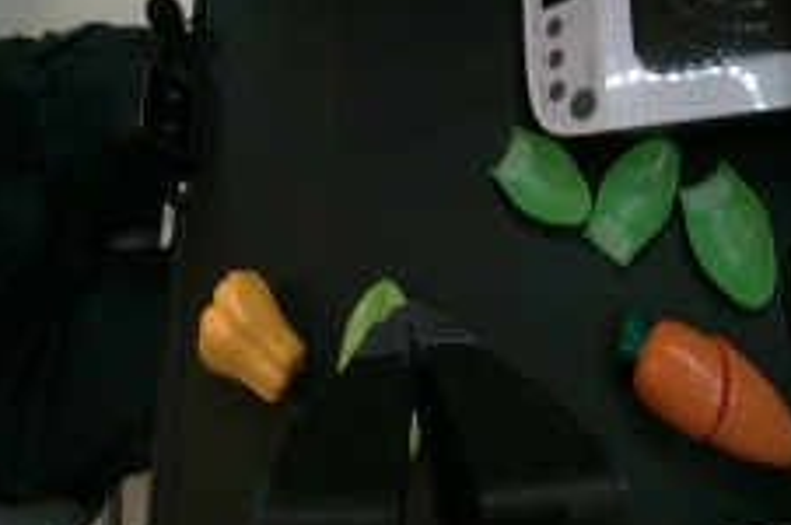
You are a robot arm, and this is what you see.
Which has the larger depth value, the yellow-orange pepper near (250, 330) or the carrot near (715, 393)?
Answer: The yellow-orange pepper is the farther one.
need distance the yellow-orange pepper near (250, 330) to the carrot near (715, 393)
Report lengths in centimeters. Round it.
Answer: Close to 24 centimeters.
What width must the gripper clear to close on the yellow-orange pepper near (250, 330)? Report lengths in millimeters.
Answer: Something like 60 millimeters.
